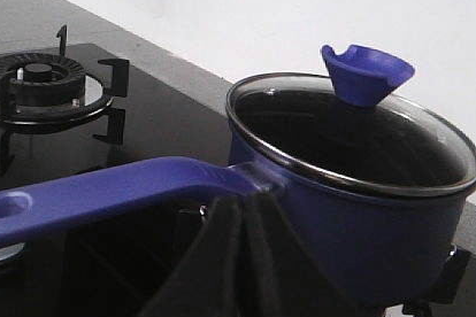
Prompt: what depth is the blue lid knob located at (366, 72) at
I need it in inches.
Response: About 13.6 in.

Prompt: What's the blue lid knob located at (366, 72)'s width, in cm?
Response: About 5.2 cm.

